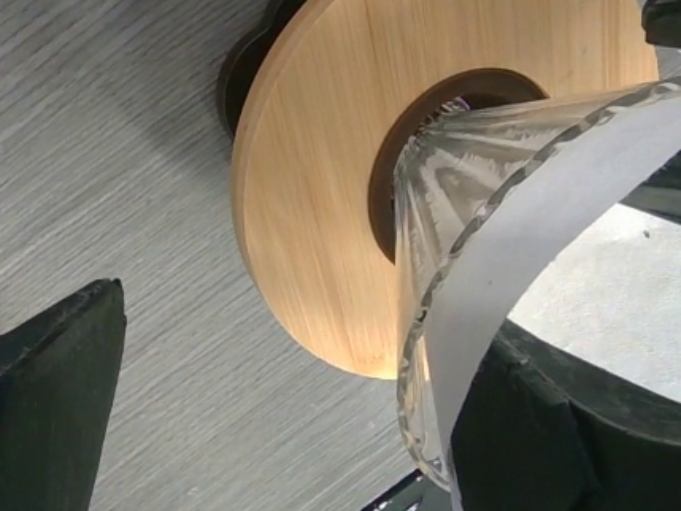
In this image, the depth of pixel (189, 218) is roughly 9.9 in.
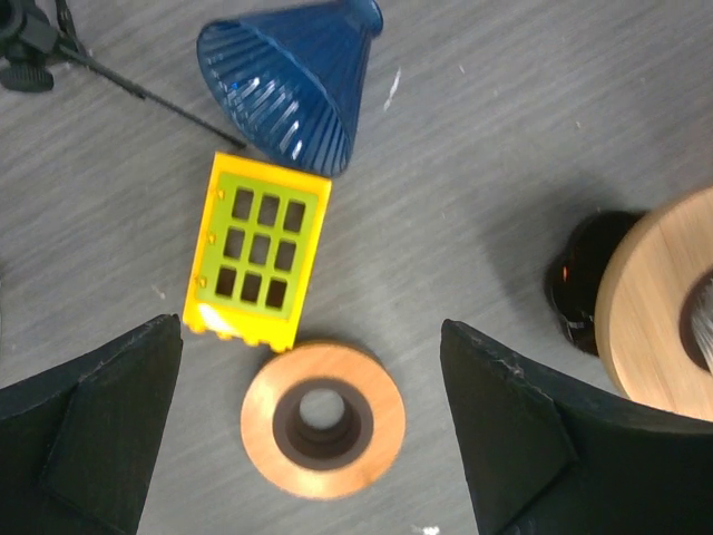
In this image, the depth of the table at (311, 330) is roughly 11.9 in.
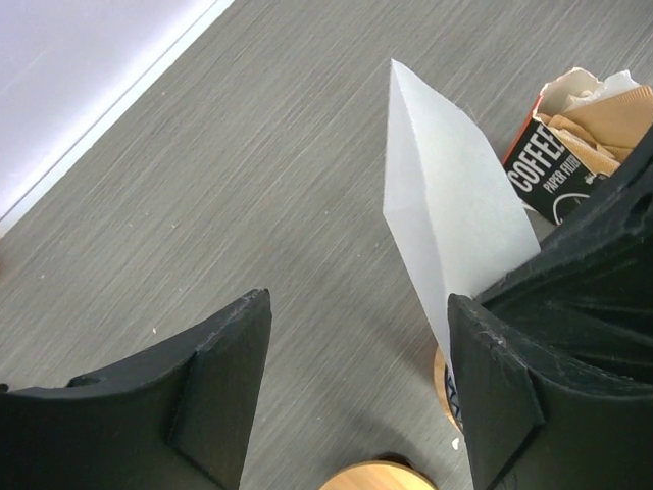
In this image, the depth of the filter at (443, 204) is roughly 5.0 in.
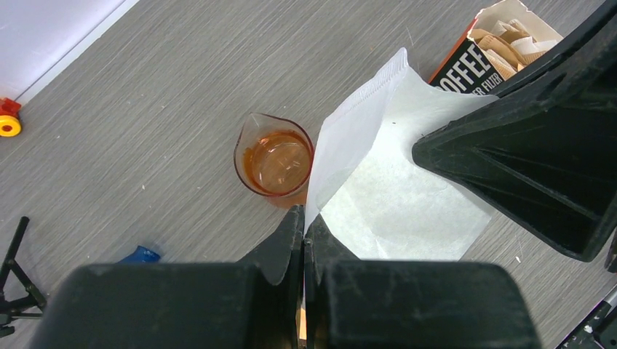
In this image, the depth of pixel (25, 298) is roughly 15.1 in.
